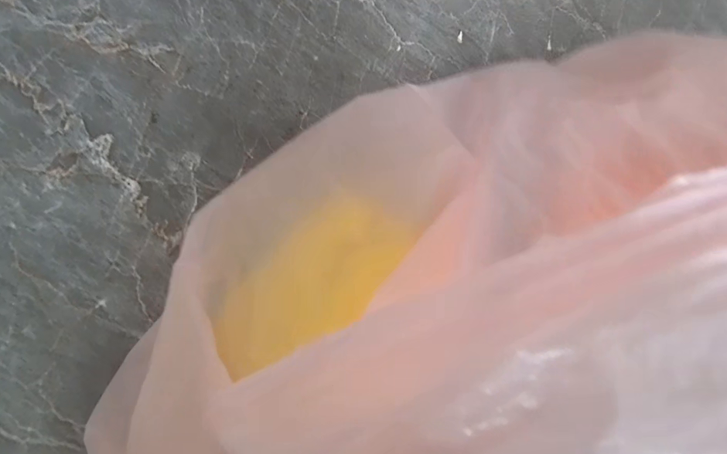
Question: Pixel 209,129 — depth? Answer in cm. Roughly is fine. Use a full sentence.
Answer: The camera is separated from pixel 209,129 by 16 cm.

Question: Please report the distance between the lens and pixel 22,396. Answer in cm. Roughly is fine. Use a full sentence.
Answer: Seen from the camera, pixel 22,396 lies at a depth of 13 cm.

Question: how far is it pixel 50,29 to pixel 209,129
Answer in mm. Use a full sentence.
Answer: distance from pixel 50,29 to pixel 209,129 is roughly 49 mm

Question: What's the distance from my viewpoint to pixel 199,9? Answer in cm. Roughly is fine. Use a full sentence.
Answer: The camera sees pixel 199,9 at a depth of 16 cm.

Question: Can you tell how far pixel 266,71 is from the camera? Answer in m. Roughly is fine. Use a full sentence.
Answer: Relative to the camera, pixel 266,71 sits at a depth of 0.17 m.

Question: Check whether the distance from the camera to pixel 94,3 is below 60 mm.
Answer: no

